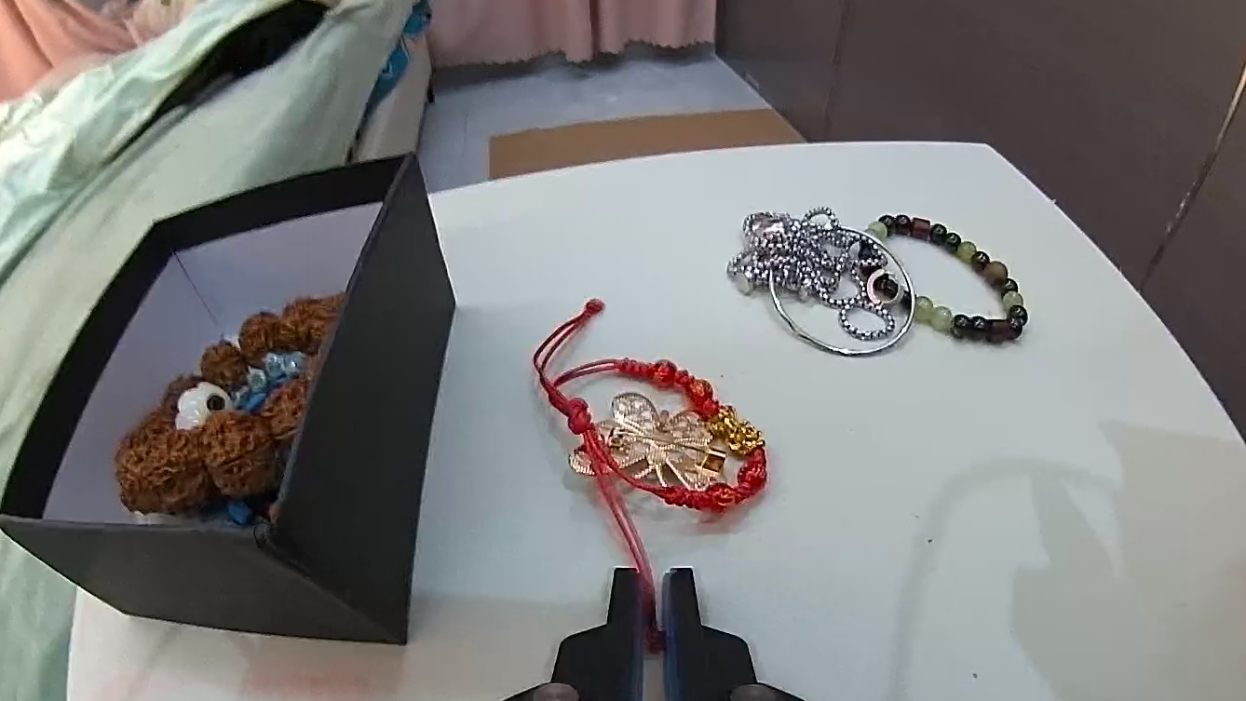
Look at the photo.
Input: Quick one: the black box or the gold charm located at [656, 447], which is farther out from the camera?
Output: gold charm
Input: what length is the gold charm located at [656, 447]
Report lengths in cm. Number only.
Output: 3.4
